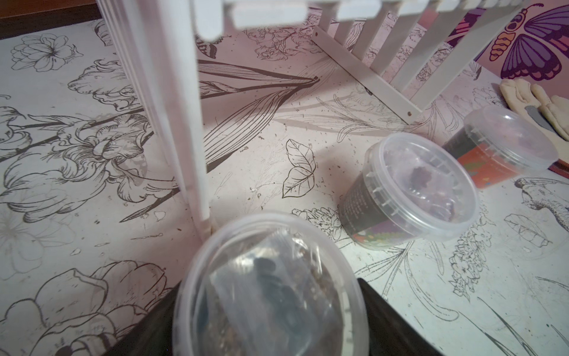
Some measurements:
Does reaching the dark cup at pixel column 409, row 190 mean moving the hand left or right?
Right
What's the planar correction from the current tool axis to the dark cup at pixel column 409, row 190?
3.2 inches to the right, 1.0 inches up
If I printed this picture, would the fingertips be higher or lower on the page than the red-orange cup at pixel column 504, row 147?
Lower
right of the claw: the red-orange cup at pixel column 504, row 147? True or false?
True
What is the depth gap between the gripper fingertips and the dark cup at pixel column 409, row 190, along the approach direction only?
Approximately 1.6 inches
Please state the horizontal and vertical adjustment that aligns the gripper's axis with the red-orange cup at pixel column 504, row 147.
7.5 inches to the right, 1.2 inches up
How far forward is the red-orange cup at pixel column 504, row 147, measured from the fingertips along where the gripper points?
Approximately 3.7 inches
